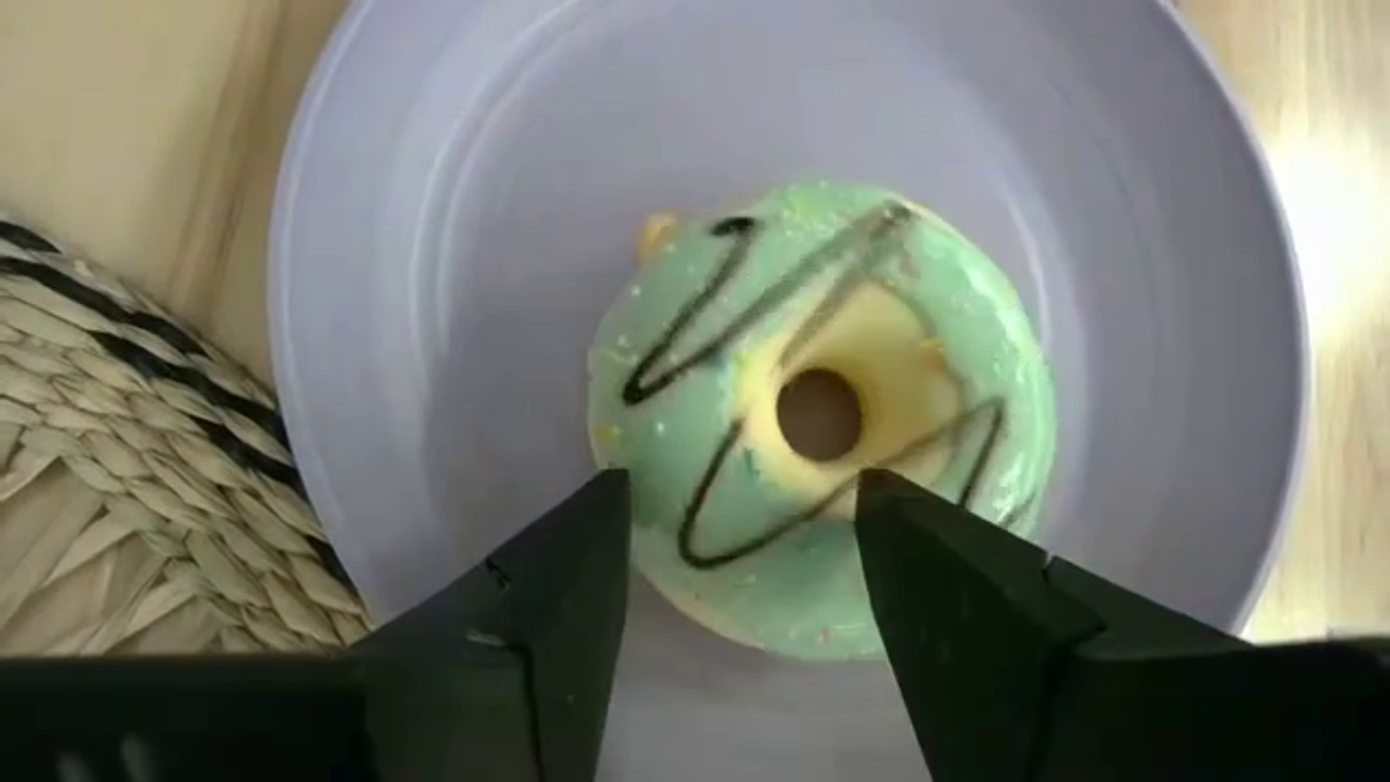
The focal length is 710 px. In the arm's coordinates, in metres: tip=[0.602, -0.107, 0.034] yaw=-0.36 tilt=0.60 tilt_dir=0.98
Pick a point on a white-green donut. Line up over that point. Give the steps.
White-green donut: pixel (822, 413)
Where the gripper would land: (757, 507)
Offset right in the picture ~ 0.016 m
Offset up in the picture ~ 0.018 m
Picture right, in the arm's axes = (cos(yaw), sin(yaw)) = (cos(-0.36), sin(-0.36)) = (0.936, -0.352)
Picture up, in the arm's axes = (-sin(yaw), cos(yaw)) = (0.352, 0.936)
Move = offset right * picture right + offset up * picture up = 0.016 * (0.936, -0.352) + 0.018 * (0.352, 0.936) = (0.021, 0.011) m
New position = tip + move = (0.602, -0.107) + (0.021, 0.011) = (0.623, -0.096) m
Length of the move = sqrt(0.021**2 + 0.011**2) = 0.024 m
Lined up before the move (within 0.02 m)? 0.024 >= 0.02, so no
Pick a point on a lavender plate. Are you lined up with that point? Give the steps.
Lavender plate: pixel (435, 259)
Where the gripper would land: (757, 507)
Offset right in the picture ~ -0.055 m
Offset up in the picture ~ 0.047 m
Picture right, in the arm's axes = (cos(yaw), sin(yaw)) = (cos(-0.36), sin(-0.36)) = (0.936, -0.352)
Picture up, in the arm's axes = (-sin(yaw), cos(yaw)) = (0.352, 0.936)
Move = offset right * picture right + offset up * picture up = -0.055 * (0.936, -0.352) + 0.047 * (0.352, 0.936) = (-0.035, 0.063) m
New position = tip + move = (0.602, -0.107) + (-0.035, 0.063) = (0.567, -0.044) m
Length of the move = sqrt((-0.035)**2 + 0.063**2) = 0.072 m
Lined up (within 0.02 m)? 0.072 >= 0.02, so no
